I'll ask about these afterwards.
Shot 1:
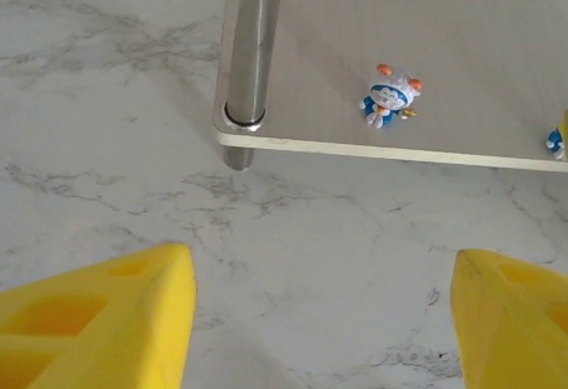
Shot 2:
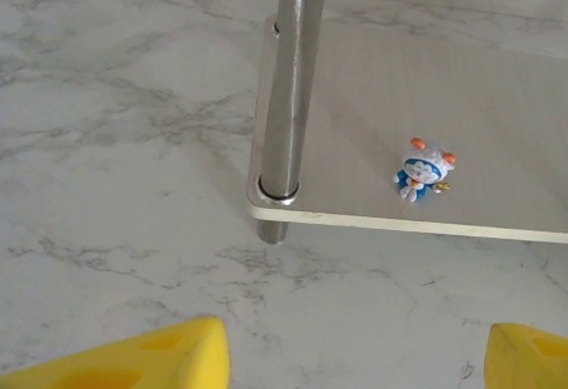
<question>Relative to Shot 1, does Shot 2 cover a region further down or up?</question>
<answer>up</answer>
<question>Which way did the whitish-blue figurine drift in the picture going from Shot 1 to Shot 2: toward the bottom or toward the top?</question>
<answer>toward the bottom</answer>
